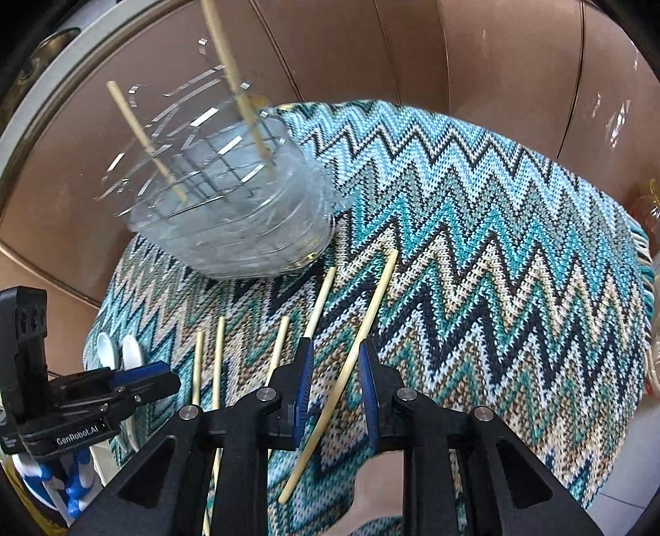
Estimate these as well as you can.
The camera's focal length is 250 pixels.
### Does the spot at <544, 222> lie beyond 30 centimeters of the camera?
no

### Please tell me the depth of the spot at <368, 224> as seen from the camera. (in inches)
8

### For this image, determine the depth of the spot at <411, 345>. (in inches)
6

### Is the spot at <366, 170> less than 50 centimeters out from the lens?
yes

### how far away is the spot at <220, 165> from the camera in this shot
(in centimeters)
10

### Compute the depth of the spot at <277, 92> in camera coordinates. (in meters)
0.36

